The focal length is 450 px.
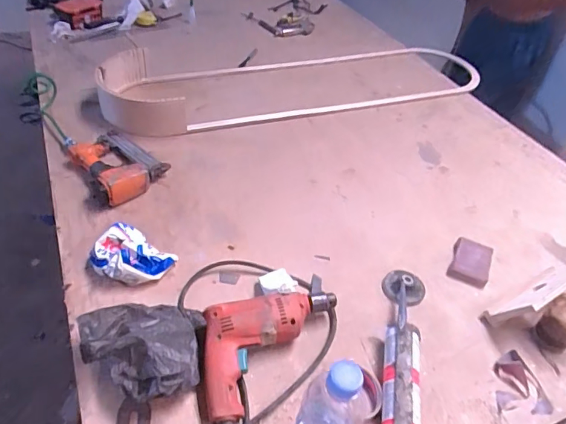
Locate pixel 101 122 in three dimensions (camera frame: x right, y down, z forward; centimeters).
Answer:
(-44.6, -22.1, 107.5)

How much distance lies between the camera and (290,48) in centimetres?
144.3

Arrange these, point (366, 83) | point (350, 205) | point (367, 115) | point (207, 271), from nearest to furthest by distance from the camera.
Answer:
1. point (207, 271)
2. point (350, 205)
3. point (367, 115)
4. point (366, 83)

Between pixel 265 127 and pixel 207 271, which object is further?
pixel 265 127

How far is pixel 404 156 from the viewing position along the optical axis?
111.5cm

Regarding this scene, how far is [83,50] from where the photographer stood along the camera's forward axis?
1341 mm

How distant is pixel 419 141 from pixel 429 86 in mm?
340

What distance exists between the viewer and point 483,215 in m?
0.98

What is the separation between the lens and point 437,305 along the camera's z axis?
0.79 metres

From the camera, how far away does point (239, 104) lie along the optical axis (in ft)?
4.41

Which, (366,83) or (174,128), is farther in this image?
(366,83)

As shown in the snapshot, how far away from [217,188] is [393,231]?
0.38 meters

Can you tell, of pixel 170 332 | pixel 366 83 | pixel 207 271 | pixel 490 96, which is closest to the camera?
pixel 170 332

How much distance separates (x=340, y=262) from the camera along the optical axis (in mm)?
846

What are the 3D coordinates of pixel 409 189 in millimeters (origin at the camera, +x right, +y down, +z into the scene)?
(289, -52, 1037)

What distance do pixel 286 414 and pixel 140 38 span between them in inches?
51.53

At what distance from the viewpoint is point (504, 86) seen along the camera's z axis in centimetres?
153.9

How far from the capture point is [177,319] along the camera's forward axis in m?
0.66

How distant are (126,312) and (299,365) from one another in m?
0.27

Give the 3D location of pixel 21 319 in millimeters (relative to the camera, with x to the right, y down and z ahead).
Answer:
(-914, 375, 1512)

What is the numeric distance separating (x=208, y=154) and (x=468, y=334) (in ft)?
2.11

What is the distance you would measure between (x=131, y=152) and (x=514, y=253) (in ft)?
2.68
